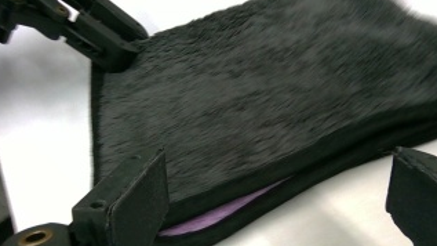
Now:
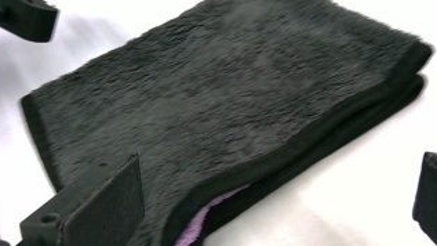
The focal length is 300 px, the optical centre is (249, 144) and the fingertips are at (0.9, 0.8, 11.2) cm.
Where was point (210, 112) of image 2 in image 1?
[246, 100]
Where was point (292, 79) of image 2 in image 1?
[338, 80]
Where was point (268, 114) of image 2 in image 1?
[303, 111]
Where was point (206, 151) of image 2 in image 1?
[234, 151]
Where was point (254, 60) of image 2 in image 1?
[303, 53]
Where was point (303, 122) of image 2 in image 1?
[340, 123]
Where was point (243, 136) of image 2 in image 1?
[272, 135]
